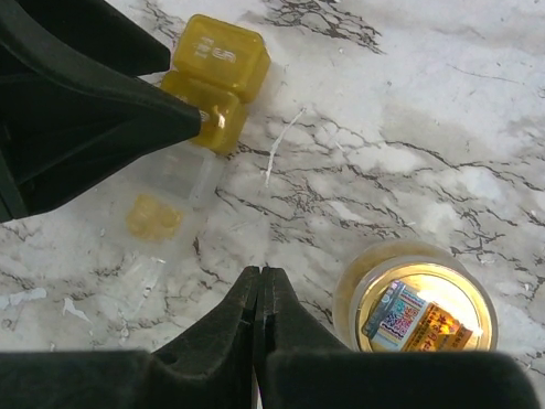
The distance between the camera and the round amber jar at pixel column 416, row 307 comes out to 11.5 centimetres.
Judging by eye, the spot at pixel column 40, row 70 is 11.3 centimetres from the camera.
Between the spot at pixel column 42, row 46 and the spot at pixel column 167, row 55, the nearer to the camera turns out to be the spot at pixel column 42, row 46.
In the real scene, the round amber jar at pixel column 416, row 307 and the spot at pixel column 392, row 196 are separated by 10.4 centimetres, point to point.
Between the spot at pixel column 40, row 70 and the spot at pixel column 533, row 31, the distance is 21.6 centimetres.
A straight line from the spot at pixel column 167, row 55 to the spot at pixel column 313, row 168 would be 8.7 centimetres long.
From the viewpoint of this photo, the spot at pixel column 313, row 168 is 21.9 centimetres away.
